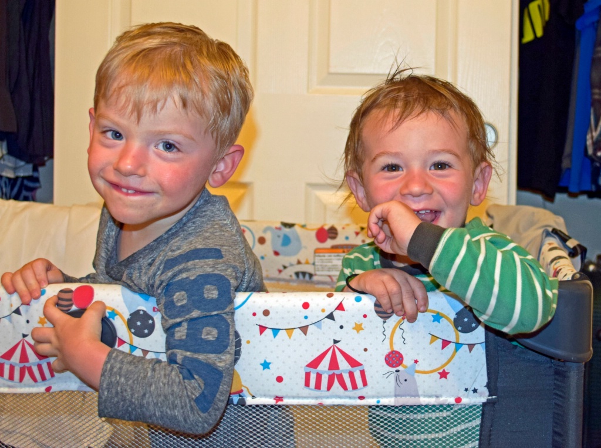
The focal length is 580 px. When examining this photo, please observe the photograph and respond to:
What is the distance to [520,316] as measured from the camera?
52 cm

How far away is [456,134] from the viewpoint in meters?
0.76

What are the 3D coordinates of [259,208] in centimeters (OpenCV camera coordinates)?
(-11, -4, 146)

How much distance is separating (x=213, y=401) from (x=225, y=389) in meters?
0.01

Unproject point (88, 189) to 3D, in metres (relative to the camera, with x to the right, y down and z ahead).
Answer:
(-0.53, -0.09, 1.44)

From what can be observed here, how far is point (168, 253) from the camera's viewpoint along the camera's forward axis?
2.01 ft

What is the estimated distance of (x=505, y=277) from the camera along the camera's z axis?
1.80 feet

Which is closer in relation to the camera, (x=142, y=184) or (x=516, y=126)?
(x=142, y=184)

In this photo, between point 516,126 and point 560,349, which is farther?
point 516,126

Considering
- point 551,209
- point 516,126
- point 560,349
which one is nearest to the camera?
point 560,349

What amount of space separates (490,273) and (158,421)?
1.11 ft

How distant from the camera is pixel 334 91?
1446 millimetres

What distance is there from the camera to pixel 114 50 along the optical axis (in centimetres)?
71

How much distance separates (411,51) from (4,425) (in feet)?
3.93

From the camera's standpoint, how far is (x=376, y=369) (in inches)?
21.4

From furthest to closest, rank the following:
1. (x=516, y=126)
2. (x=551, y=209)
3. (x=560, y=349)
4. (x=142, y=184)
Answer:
(x=551, y=209)
(x=516, y=126)
(x=142, y=184)
(x=560, y=349)

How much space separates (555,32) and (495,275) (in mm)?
1365

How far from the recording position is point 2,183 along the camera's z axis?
1.73 m

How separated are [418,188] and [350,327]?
0.24m

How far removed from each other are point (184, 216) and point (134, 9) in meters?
0.93

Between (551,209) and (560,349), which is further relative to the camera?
(551,209)

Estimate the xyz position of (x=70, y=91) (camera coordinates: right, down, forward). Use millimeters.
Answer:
(-580, -332, 1450)

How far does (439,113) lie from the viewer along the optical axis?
77cm
